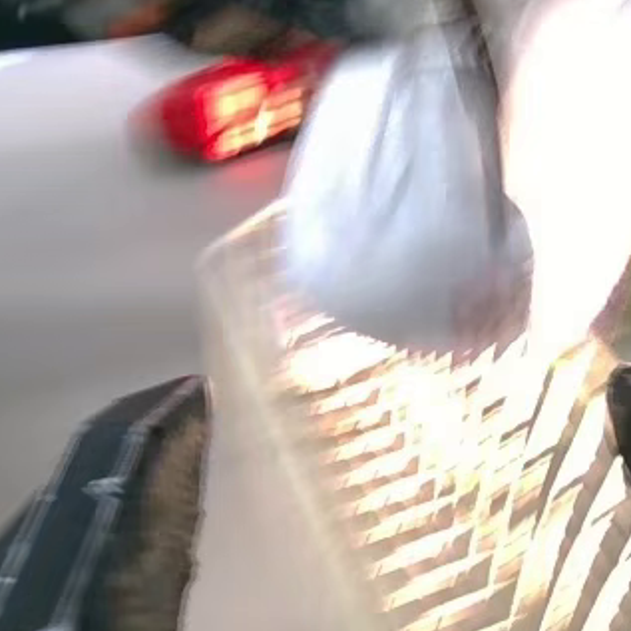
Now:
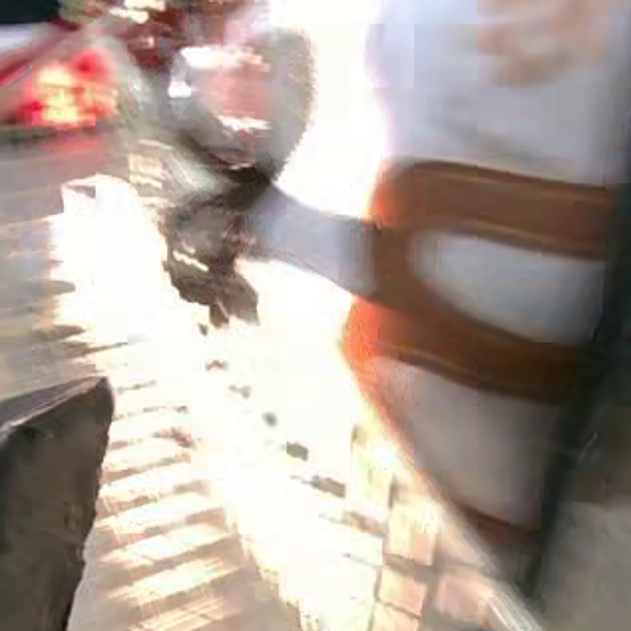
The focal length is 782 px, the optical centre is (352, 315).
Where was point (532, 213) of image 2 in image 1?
out of view
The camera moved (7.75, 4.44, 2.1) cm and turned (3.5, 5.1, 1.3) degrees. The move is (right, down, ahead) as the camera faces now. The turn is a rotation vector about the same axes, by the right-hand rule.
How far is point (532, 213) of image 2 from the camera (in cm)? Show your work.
Same point in image 1: out of view, so can't triangulate
Depth by eye ≈ 10.4 cm
